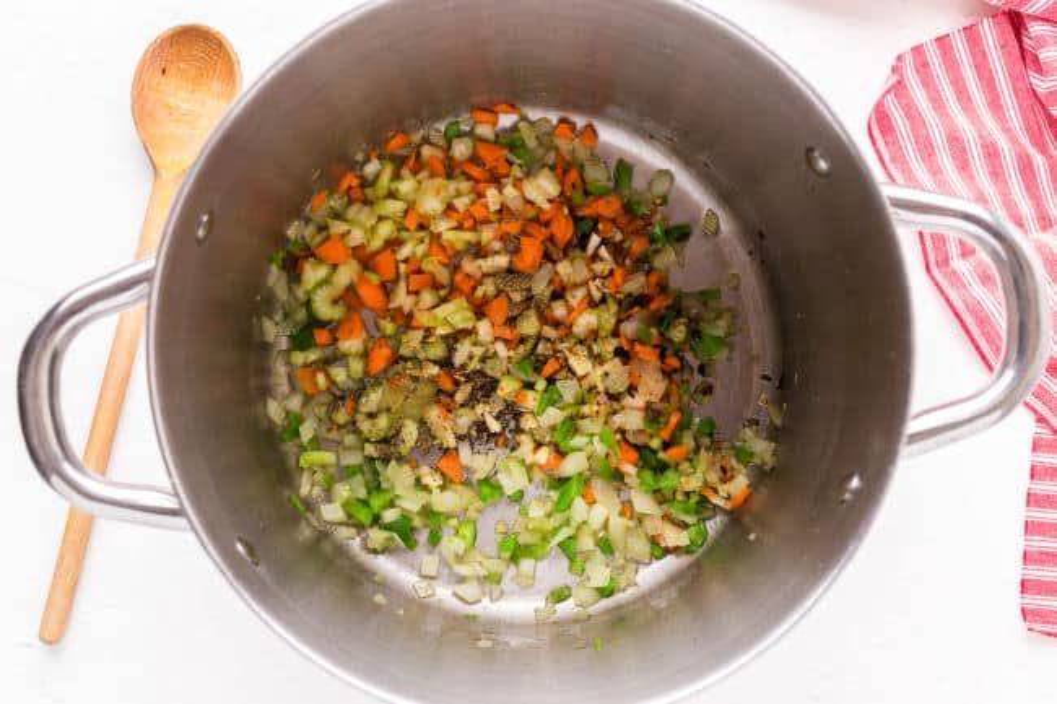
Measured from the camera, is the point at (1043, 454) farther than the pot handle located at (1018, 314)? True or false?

True.

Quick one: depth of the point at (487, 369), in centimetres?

66.2cm.

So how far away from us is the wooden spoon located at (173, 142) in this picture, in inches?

25.5in.

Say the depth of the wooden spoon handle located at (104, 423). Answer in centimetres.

64.2cm.

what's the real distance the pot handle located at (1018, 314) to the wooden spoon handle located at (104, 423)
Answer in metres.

0.404m.

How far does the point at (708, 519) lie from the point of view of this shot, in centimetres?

67.9cm.

